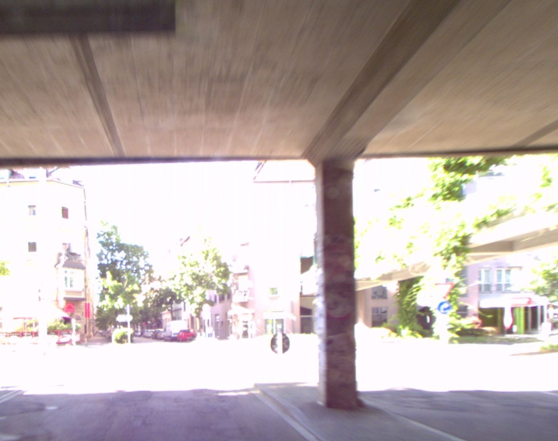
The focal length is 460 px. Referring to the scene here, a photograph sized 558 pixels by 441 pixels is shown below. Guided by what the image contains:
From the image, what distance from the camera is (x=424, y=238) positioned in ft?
78.7

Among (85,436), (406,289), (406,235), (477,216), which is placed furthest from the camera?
(406,289)

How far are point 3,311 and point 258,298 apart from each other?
77.0 feet

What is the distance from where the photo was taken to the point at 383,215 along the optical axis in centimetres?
2727

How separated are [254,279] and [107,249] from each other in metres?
24.5

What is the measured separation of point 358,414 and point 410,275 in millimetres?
27351

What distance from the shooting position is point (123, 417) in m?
7.70

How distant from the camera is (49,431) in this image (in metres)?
6.51

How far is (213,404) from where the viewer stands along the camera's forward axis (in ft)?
30.3

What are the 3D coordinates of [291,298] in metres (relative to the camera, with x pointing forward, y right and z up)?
(45.23, 1.07, -7.34)

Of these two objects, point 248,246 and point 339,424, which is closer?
point 339,424

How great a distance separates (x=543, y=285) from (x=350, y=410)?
116 ft

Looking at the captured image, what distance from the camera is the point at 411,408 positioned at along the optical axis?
9.51 m

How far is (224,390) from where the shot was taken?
11.4m

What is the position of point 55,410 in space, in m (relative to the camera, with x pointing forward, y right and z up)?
(8.22, -4.55, -3.79)

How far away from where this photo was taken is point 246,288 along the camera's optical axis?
4521 centimetres

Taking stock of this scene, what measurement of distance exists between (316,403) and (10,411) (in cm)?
635

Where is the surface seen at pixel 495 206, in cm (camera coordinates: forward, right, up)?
(1899, 719, 23)

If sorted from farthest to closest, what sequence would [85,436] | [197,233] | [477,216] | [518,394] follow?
[197,233], [477,216], [518,394], [85,436]

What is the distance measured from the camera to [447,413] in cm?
902

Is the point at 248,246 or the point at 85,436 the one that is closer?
the point at 85,436

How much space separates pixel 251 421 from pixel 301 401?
1.81 metres

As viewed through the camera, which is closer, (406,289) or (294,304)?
(406,289)
